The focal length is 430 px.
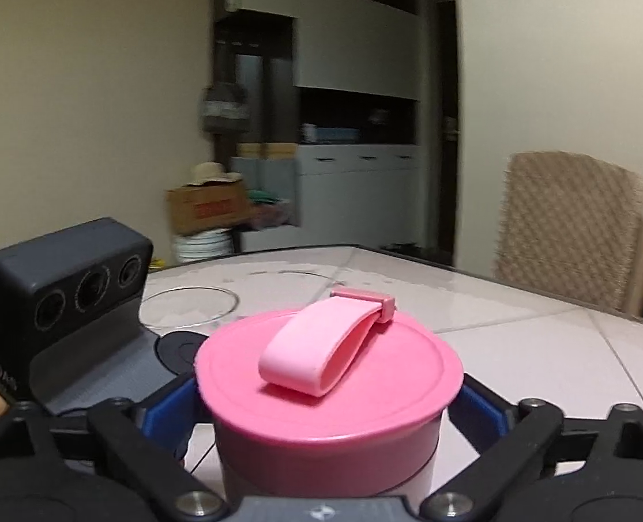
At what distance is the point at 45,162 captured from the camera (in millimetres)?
1836

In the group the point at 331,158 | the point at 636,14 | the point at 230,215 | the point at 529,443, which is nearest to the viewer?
the point at 529,443

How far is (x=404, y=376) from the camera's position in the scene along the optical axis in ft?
0.390

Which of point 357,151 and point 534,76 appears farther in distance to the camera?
point 357,151

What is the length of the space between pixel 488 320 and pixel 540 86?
3.474ft

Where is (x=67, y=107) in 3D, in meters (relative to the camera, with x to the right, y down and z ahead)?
(-1.311, -0.808, 1.845)

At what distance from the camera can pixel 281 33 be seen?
2.356 metres

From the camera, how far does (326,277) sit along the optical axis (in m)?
0.665

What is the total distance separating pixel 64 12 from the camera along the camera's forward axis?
1.688 m

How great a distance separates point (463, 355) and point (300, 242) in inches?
87.14

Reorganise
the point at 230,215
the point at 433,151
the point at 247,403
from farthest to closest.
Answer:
1. the point at 433,151
2. the point at 230,215
3. the point at 247,403

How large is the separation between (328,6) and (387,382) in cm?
279.5

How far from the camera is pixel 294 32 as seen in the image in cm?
229.9

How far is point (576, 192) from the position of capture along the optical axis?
104.4 centimetres

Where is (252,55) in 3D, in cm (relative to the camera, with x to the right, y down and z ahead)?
(-42.9, -129.3, 245.8)

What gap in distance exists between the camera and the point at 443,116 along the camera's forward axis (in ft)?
10.111

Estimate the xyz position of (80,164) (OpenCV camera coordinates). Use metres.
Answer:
(-1.259, -0.517, 1.965)

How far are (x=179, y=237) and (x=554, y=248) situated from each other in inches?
71.94

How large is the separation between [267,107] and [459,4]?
1.502m

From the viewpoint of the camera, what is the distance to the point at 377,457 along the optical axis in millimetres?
98

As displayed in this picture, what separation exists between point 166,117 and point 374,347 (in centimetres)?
243.3

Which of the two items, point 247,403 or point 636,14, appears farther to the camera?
point 636,14

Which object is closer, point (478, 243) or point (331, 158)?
point (478, 243)
